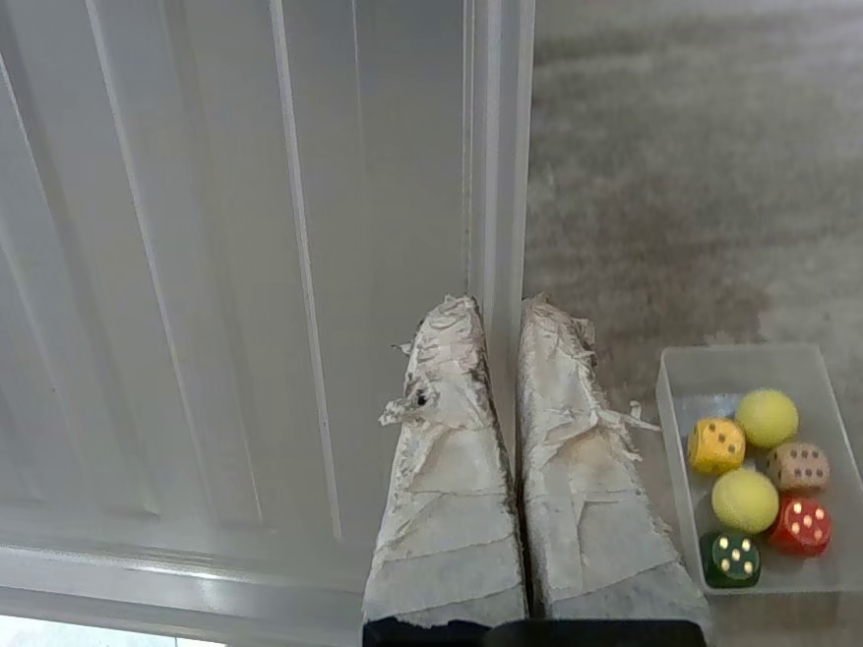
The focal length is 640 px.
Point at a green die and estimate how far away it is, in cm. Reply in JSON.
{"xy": [727, 547], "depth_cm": 63.9}
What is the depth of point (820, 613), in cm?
65.4
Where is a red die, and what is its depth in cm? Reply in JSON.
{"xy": [801, 527], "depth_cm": 64.4}
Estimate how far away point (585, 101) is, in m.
1.03
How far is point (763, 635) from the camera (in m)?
0.65
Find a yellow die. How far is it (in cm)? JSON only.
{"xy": [713, 443], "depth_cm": 68.8}
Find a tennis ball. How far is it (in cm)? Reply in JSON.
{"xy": [767, 416], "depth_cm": 69.3}
